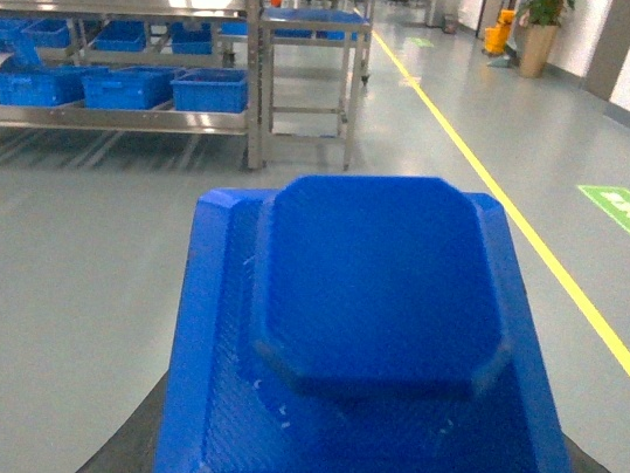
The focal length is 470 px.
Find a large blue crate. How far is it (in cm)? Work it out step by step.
Pixel: (191, 96)
Opposite edges: (173, 90), (247, 90)
Size in the image = 247 − 173 = 74 px
Physical size ≈ 35.9 cm
Depth = focal length × physical size / size in the image = 470 × 35.9 / 74 = 228.0 cm
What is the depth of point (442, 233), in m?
0.065
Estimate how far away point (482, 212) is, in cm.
6.8
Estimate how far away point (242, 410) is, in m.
0.062
